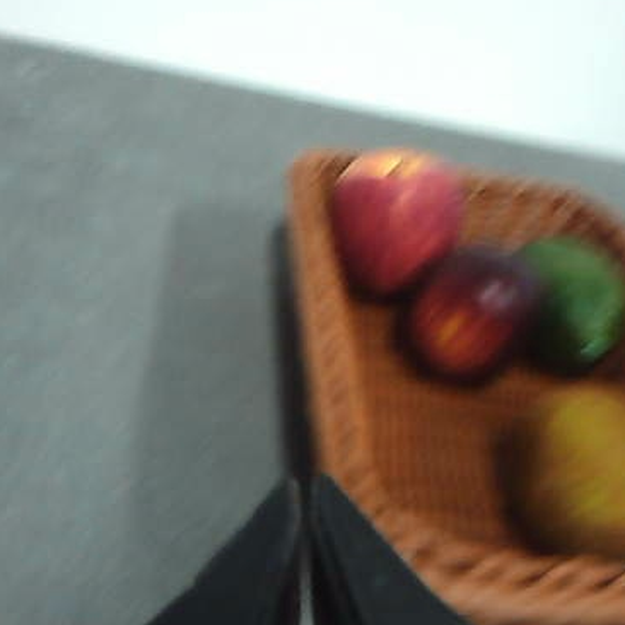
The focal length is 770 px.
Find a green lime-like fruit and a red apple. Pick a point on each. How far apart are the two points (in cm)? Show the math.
Green lime-like fruit: pixel (584, 313), depth ≈ 36.6 cm
Red apple: pixel (398, 200), depth ≈ 37.9 cm
Difference across the image ≈ 10.2 cm
Depth difference = 37.9 − 36.6 = 1.3 cm
Total distance = √(difference across the image² + depth difference²) = √(10.2² + 1.3²) = 10.3 cm
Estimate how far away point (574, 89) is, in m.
0.741
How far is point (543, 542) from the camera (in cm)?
27.7
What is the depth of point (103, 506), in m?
0.277
